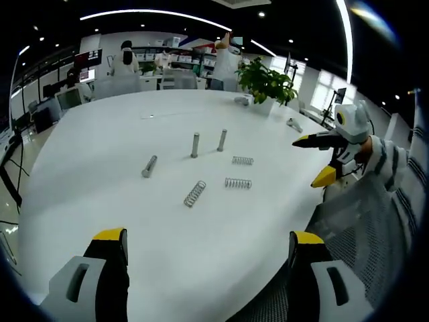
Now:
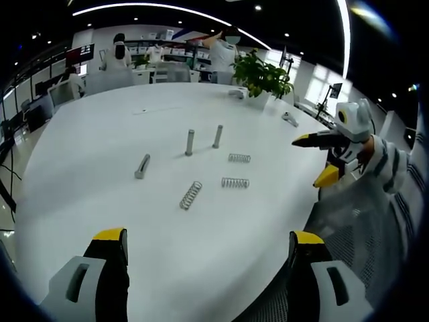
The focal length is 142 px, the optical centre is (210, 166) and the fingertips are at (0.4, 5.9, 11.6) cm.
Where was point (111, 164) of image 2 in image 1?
[118, 164]
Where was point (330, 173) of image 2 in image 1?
[327, 174]
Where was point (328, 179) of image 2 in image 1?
[325, 179]
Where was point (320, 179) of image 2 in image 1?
[318, 180]
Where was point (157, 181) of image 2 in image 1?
[162, 181]
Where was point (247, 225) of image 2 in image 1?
[249, 224]
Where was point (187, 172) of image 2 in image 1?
[192, 172]
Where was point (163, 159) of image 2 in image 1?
[169, 161]
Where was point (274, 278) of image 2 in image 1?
[273, 278]
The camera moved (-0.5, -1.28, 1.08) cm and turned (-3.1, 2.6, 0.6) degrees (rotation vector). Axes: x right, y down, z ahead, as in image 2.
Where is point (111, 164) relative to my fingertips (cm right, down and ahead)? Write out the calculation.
Same point in image 1: (118, 164)
Lens distortion: too large to triangulate
Depth by eye ≈ 24.0 cm
Right of the camera ≈ -20.4 cm
Down from the camera ≈ -0.5 cm
Offset = (right, down, depth) − fingertips = (-20.4, -0.5, 24.0) − (0.4, 5.9, 11.6) = (-20.8, -6.4, 12.4) cm
Is that point where the fingertips would close? no
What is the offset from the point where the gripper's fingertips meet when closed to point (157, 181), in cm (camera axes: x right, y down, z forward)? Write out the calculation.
Same point in image 1: (162, 181)
Lens distortion: small
Corrected for the turn = (162, 181) rotated by (3.1, -2.6, -0.6) degrees = (155, 174)
Shift in y = 174 − 181 = -7 px, too small to triangulate
Depth by eye ≈ 23.5 cm
Right of the camera ≈ -9.4 cm
Down from the camera ≈ 2.6 cm
Offset = (right, down, depth) − fingertips = (-9.4, 2.6, 23.5) − (0.4, 5.9, 11.6) = (-9.8, -3.3, 11.9) cm
Is that point where the fingertips would close? no
